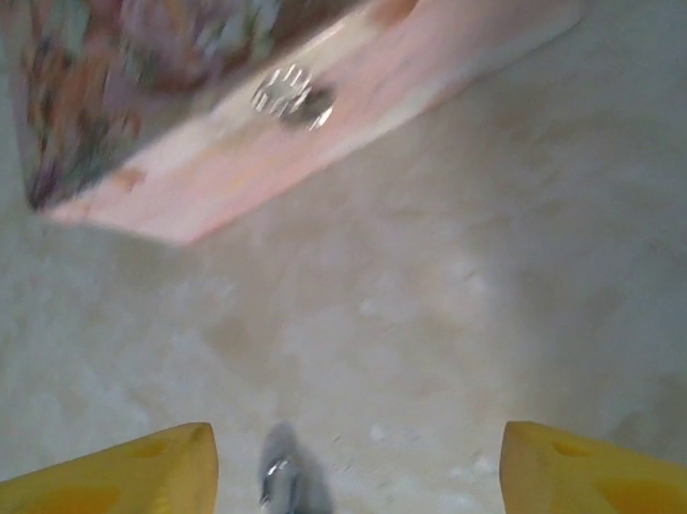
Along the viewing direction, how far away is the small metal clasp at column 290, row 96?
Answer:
About 195 mm.
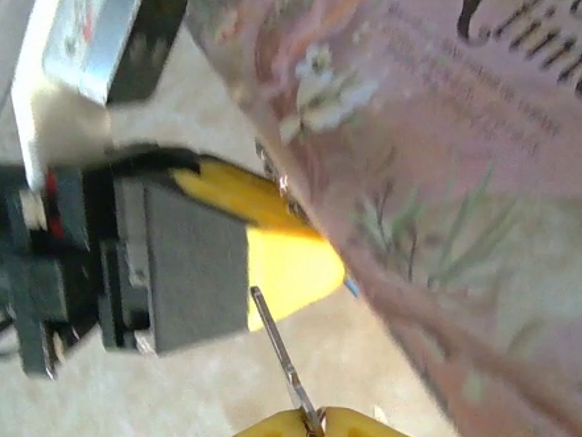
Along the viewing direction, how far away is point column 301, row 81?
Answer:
About 190 mm.
